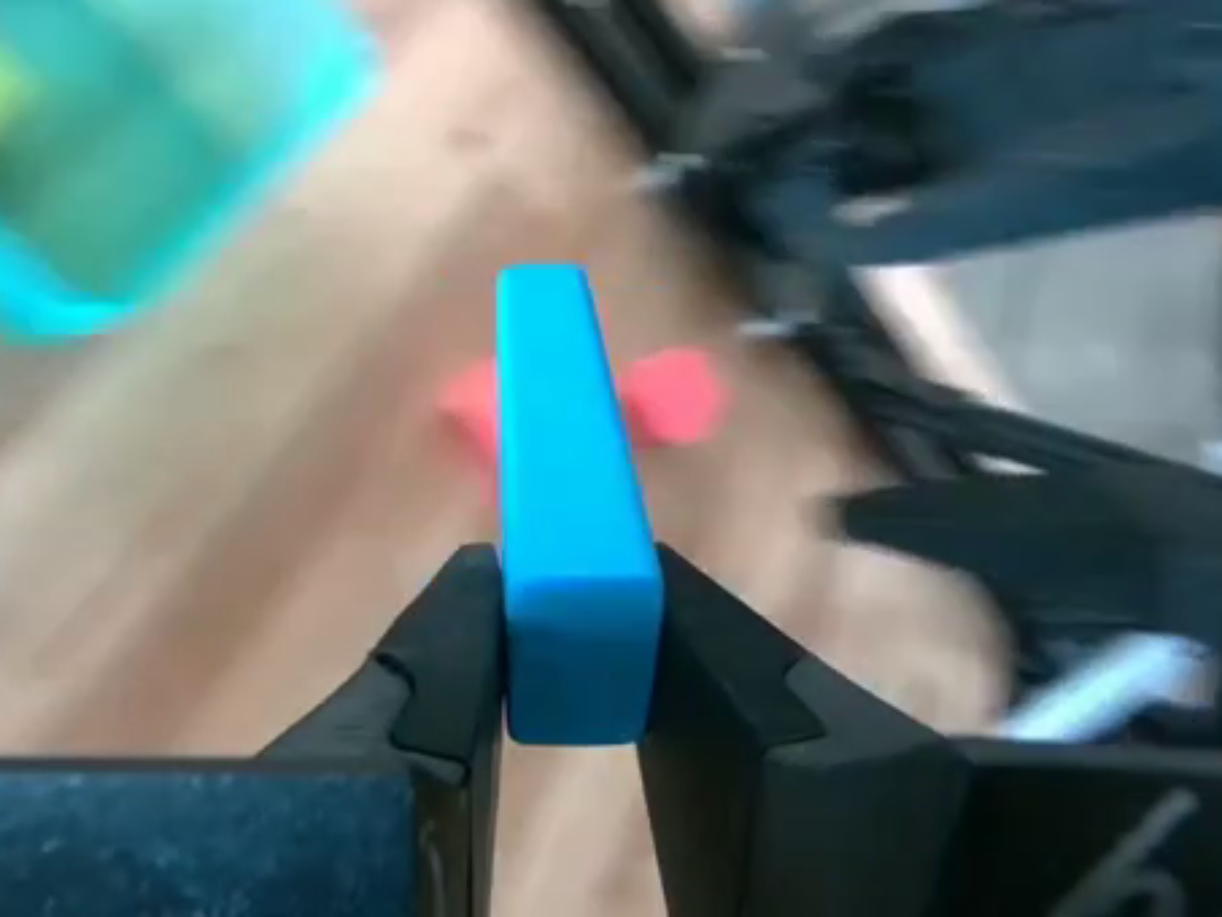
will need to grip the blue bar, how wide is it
0.6 in
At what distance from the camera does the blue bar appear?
3.7 in
